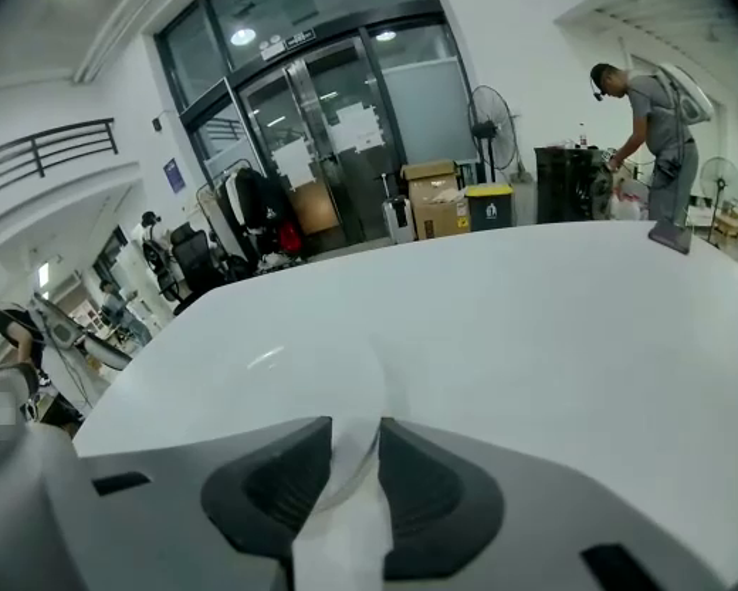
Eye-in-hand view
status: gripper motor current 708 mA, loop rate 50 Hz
> If you measured from the camera, would the spot at pixel (176, 235) or the spot at pixel (159, 311) be closer? Use a full sentence.
In the comparison between the spot at pixel (176, 235) and the spot at pixel (159, 311), the closer to the camera is the spot at pixel (176, 235).
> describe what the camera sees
A gripper with dark fingertips holds something pale over a white table, with glass doors, a fan, boxes, a bin and a few people working in the room behind.
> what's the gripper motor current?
708 mA
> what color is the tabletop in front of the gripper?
White.
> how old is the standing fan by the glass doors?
I can't tell the fan's age from a photo.
> From this vantage point, how far off is the spot at pixel (450, 222)? A rough figure will do. Use a full sentence.
The spot at pixel (450, 222) sits 1.8 metres from the camera.
